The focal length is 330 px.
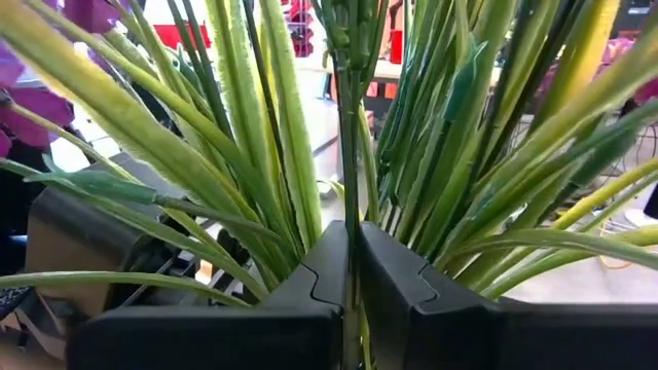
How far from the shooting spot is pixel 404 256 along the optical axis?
0.08 meters

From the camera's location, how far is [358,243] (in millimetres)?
96

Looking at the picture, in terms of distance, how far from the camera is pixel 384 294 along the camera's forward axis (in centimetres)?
7.7

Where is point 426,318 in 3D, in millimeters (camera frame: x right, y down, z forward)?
(17, 23, 56)

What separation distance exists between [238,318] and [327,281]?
3.5 centimetres

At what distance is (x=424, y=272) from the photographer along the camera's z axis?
0.07 meters

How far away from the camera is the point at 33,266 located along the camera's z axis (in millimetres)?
134

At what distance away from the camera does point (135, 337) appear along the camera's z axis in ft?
0.11

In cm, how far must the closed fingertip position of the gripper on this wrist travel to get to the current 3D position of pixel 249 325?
7.8

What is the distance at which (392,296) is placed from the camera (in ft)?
0.23

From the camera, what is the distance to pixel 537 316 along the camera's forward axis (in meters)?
0.04

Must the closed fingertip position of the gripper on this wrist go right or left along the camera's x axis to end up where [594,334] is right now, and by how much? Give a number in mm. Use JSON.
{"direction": "right", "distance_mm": 18}

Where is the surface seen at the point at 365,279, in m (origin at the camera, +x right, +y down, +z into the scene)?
(0.011, 0.027, 0.092)

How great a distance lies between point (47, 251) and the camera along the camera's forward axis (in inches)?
5.12

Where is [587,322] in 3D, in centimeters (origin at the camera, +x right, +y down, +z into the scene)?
(2.7, 1.5, 3.4)

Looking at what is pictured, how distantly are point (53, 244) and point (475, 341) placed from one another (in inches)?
5.99

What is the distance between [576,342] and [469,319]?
11mm

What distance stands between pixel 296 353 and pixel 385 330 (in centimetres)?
4.9

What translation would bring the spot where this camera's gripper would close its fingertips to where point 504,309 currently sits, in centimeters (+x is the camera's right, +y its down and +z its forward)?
(0.9, -0.4, -7.2)
